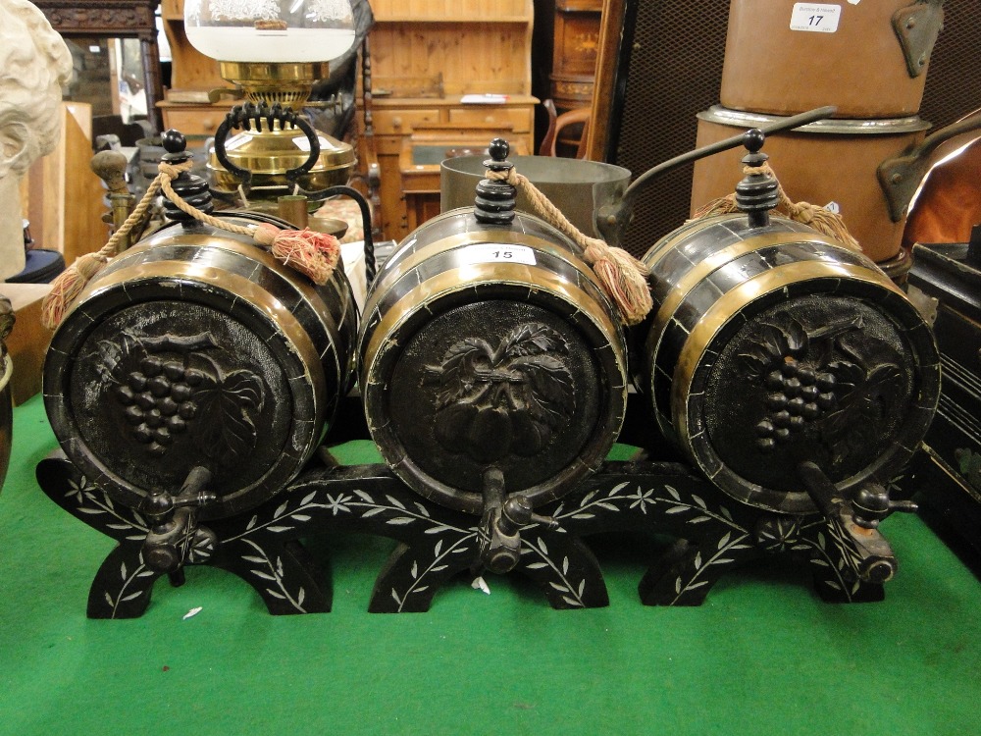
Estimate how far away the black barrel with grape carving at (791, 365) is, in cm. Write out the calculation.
Opposite edges: (787, 219), (787, 513)
True span ≈ 16.6 cm
Span in pixels = 513 - 219 = 294 px
Focal length ≈ 830 px
Depth = focal length × true span / span in pixels = 830 × 16.6 / 294 = 46.9 cm
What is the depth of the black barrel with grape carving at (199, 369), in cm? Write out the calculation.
Opposite edges: (42, 371), (353, 369)
True span ≈ 17.0 cm
Span in pixels = √((353 - 42)² + (371 - 369)²) = 311 px
Depth = focal length × true span / span in pixels = 830 × 17.0 / 311 = 45.4 cm
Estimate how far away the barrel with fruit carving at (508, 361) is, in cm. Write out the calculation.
Opposite edges: (472, 207), (472, 512)
True span ≈ 16.9 cm
Span in pixels = 512 - 207 = 305 px
Depth = focal length × true span / span in pixels = 830 × 16.9 / 305 = 46.0 cm
